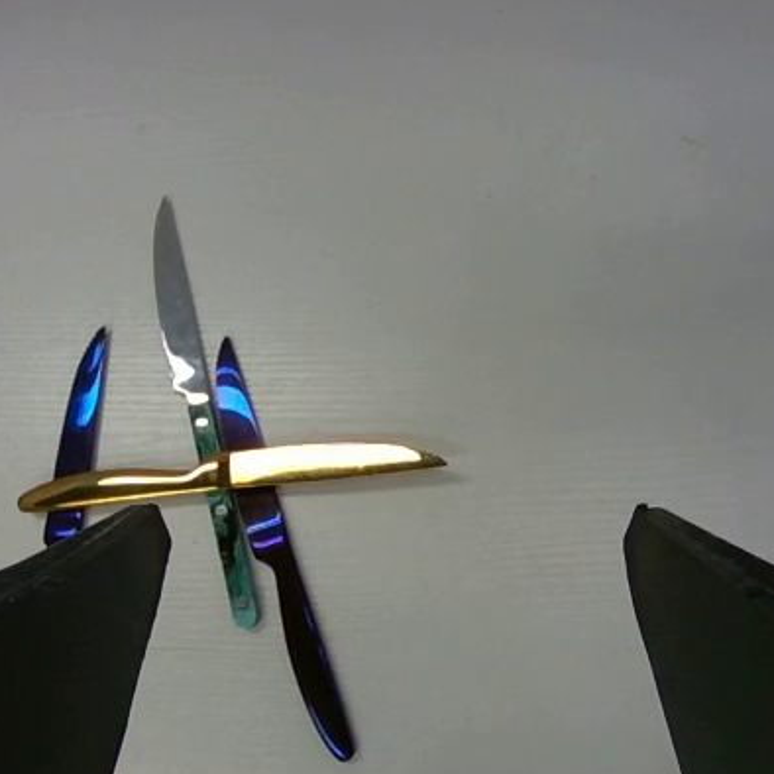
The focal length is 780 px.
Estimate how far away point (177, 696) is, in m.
0.37
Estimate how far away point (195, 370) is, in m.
0.40
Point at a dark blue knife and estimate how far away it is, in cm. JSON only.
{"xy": [260, 501], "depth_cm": 38.0}
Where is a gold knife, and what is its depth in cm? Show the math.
Location: (276, 466)
Endpoints: (25, 493), (419, 450)
Span in the image = √((419 − 25)² + (493 − 450)²) = 396 px
Physical span ≈ 20.1 cm
Depth = focal length × physical span / span in the image = 780 × 20.1 / 396 = 39.6 cm
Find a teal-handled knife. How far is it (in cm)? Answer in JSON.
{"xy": [175, 309], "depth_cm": 40.9}
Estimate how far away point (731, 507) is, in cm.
36.1
